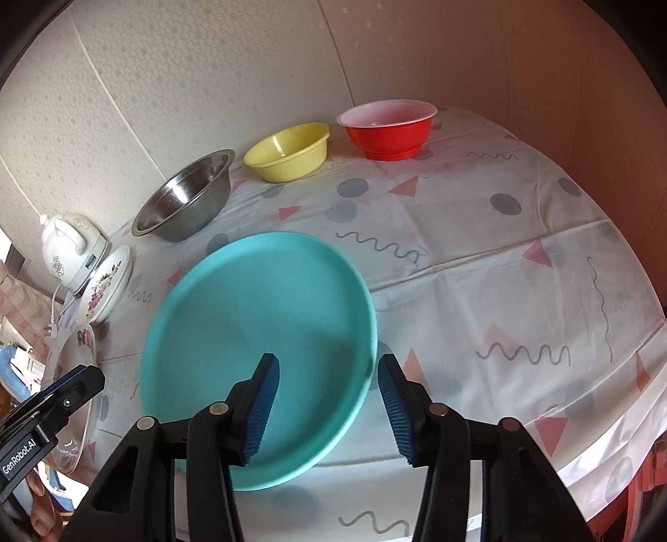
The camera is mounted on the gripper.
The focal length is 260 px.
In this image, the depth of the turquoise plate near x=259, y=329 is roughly 180 millimetres.
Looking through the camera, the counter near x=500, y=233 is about 168 millimetres away.
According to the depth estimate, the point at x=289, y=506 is 108 millimetres from the camera.
